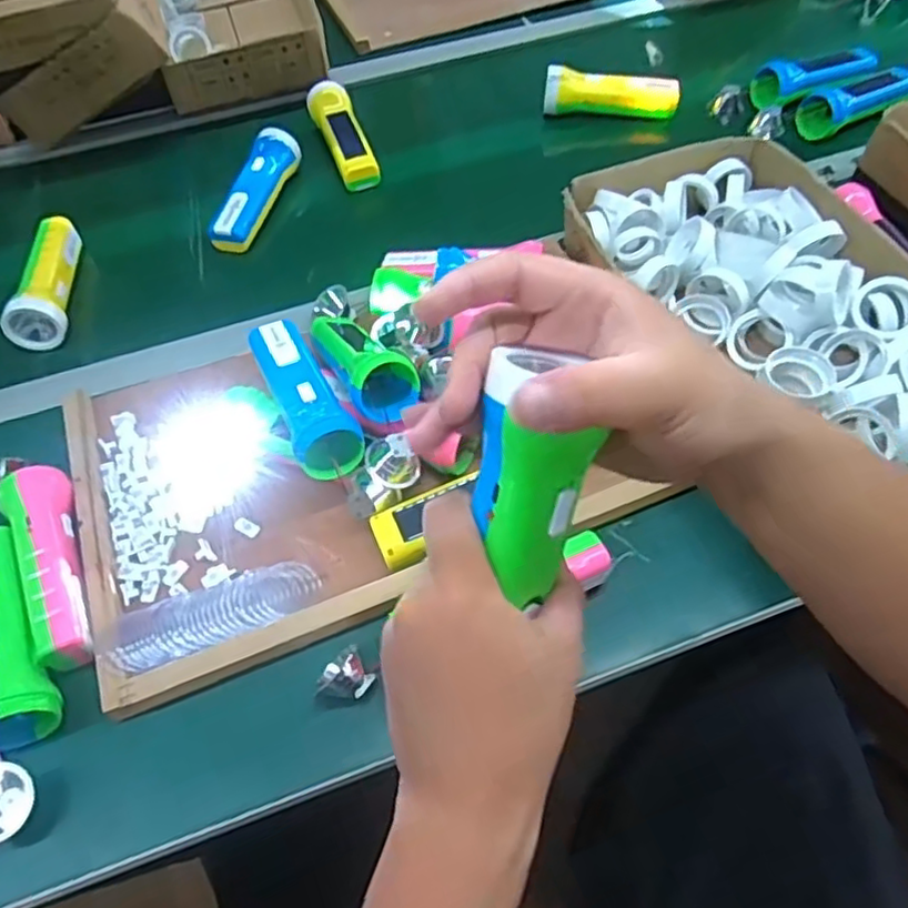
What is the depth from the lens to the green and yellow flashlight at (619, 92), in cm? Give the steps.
Edge pixels: (544, 90), (680, 95)
Real size parallel to the image plane ~ 16.4 cm
Size in the image = sqrt((680 - 544)**2 + (95 - 90)**2) = 136 px
Focal length ~ 710 px
Distance from the camera = focal length * real size / size in the image = 710 * 16.4 / 136 = 85.6 cm
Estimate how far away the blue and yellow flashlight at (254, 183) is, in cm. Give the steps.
Edge pixels: (286, 131), (223, 252)
Real size parallel to the image plane ~ 15.3 cm
Size in the image = sqrt((286 - 223)**2 + (252 - 131)**2) = 136 px
Distance from the camera = focal length * real size / size in the image = 710 * 15.3 / 136 = 79.9 cm
